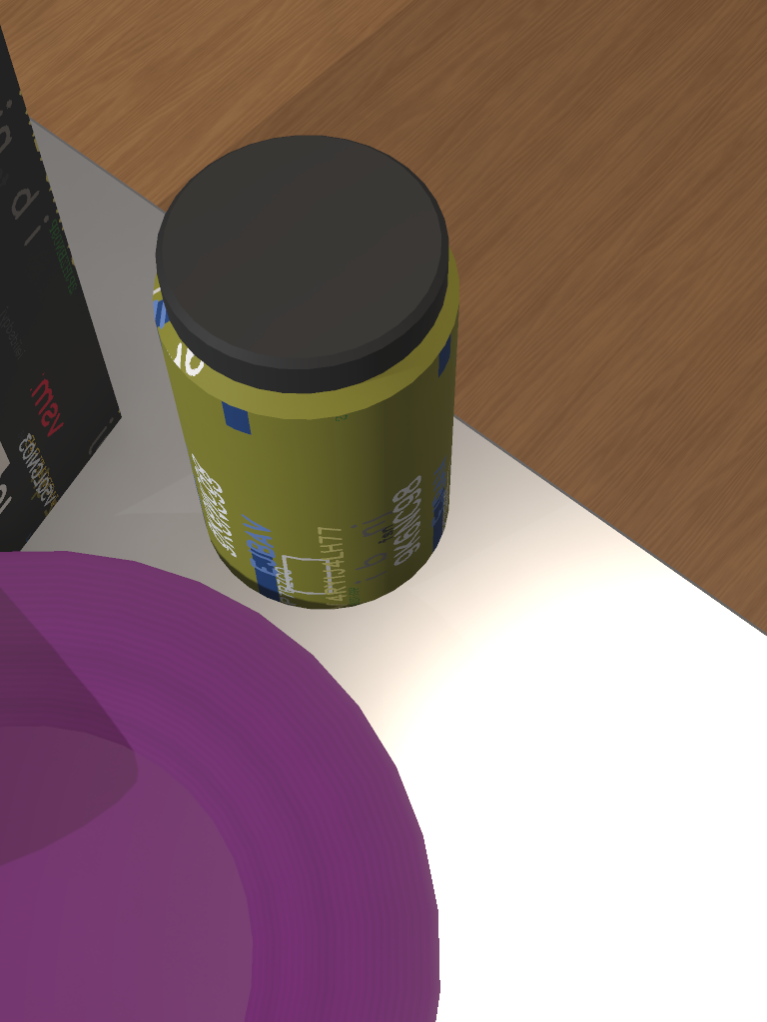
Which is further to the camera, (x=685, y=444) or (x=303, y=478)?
(x=685, y=444)

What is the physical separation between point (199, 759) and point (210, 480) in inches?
3.45

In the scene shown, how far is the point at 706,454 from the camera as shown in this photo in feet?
4.364

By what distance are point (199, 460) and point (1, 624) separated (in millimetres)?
93

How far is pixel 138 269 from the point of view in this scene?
56.4cm

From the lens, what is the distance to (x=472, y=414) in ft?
4.438

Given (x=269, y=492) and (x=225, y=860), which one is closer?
(x=269, y=492)

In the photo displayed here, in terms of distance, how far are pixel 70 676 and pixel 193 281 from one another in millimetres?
152

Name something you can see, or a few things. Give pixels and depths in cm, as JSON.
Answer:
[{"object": "jar", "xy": [313, 364], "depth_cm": 37.5}]

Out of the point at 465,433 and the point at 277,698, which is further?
the point at 465,433

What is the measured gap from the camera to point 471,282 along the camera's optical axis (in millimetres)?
1421

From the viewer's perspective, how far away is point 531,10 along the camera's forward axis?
1586 millimetres

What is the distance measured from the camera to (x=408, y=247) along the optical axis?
0.390 meters

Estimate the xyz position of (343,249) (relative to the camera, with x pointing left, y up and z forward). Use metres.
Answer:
(0.010, 0.067, 0.390)

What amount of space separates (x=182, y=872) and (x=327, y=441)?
0.143 meters

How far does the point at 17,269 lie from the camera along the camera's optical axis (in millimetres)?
430

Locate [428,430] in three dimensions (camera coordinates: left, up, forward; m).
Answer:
(-0.013, 0.022, 0.425)

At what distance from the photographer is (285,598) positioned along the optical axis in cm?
48.8
